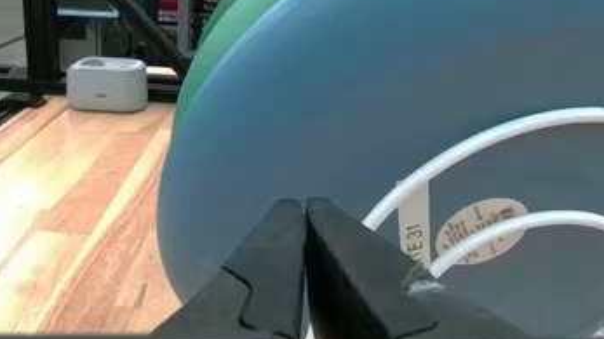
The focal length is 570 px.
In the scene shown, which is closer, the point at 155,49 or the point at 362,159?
the point at 362,159

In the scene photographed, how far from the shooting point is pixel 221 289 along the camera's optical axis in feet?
0.226

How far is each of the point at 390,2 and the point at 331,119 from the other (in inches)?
1.49

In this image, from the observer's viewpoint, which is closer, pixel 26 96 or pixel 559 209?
pixel 559 209

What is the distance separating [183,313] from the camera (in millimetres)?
63

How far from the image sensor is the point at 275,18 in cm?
15.9

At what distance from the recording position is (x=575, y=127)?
0.187m

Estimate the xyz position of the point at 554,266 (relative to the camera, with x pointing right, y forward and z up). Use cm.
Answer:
(9.1, 21.7, -3.5)

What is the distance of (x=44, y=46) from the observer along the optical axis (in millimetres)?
731

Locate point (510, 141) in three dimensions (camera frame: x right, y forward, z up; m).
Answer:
(0.065, 0.183, 0.009)

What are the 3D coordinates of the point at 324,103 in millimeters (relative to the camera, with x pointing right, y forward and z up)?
(6, 168, 20)

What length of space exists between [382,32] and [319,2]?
0.77 inches

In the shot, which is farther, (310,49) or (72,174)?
(72,174)

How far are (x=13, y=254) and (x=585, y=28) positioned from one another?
40.1 centimetres

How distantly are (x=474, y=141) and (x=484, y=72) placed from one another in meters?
0.021

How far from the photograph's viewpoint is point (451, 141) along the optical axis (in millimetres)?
178

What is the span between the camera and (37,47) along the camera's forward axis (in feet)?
2.394

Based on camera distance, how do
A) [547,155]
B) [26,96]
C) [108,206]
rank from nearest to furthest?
[547,155] → [108,206] → [26,96]

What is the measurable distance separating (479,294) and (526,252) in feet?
0.072

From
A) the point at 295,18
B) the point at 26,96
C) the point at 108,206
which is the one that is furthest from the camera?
the point at 26,96

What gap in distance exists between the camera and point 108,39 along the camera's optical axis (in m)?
2.604

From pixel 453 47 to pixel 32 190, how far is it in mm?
452

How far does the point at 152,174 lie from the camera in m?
0.558
